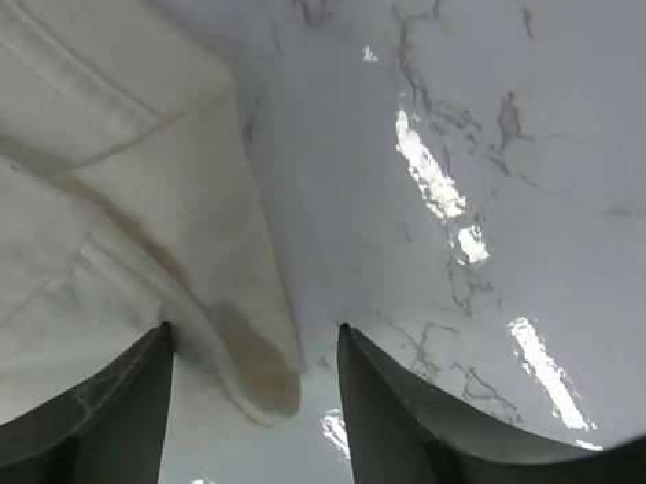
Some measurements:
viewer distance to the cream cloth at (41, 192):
13.8 centimeters
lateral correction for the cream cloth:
5.4 centimeters left
